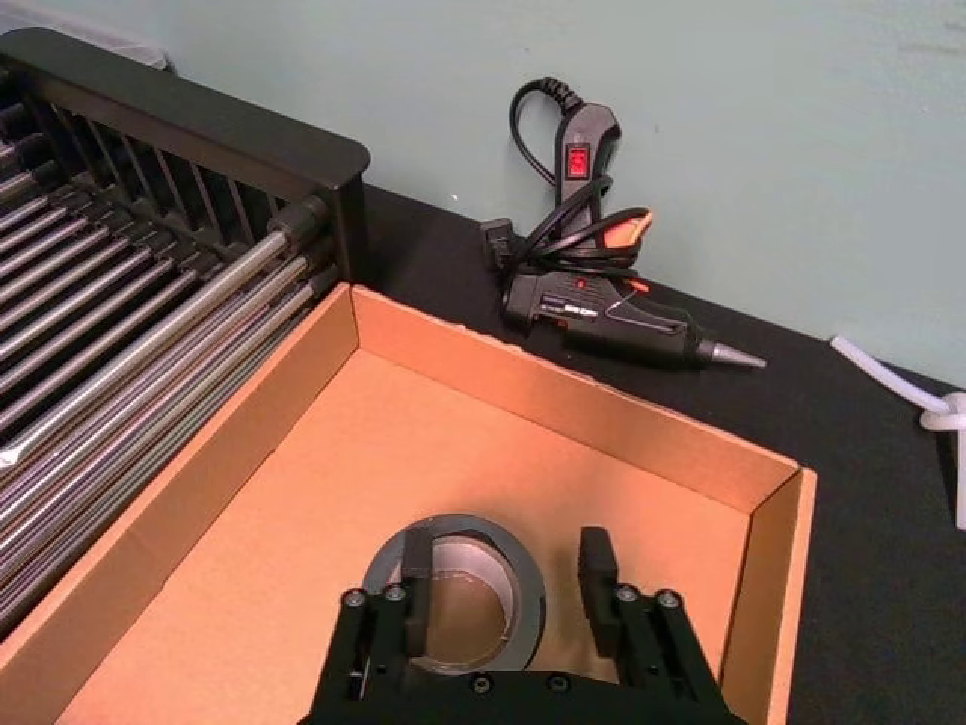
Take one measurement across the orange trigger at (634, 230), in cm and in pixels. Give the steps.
Actual span ≈ 2.3 cm
Edges: (606, 243), (651, 223)
Apparent span = √((651 - 606)² + (243 - 223)²) = 49 px
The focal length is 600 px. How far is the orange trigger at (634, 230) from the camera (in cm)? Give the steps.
Distance = focal length · actual span / apparent span = 600 · 2.3 / 49 = 28.2 cm
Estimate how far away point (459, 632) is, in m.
0.207
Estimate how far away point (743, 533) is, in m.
0.235
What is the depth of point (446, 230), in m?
0.349
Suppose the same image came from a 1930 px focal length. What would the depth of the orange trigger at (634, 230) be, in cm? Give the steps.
Distance = focal length · actual span / apparent span = 1930 · 2.3 / 49 = 90.6 cm
